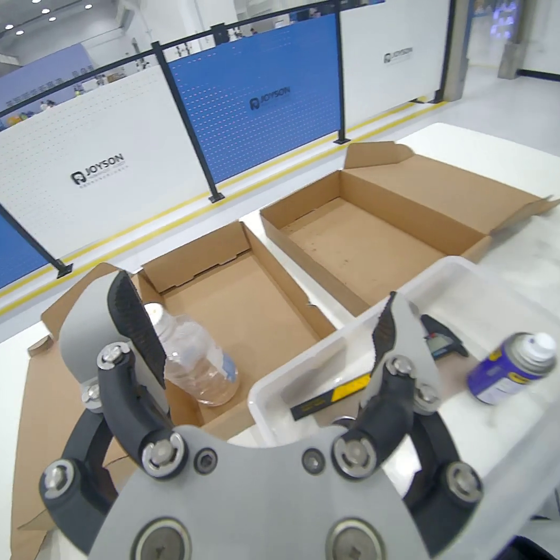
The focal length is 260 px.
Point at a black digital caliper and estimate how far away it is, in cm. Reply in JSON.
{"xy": [440, 345], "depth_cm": 31.5}
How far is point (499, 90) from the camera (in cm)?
275.1
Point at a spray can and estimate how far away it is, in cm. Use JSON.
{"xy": [511, 366], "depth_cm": 21.8}
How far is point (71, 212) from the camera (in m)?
1.932
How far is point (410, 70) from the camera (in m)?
2.589
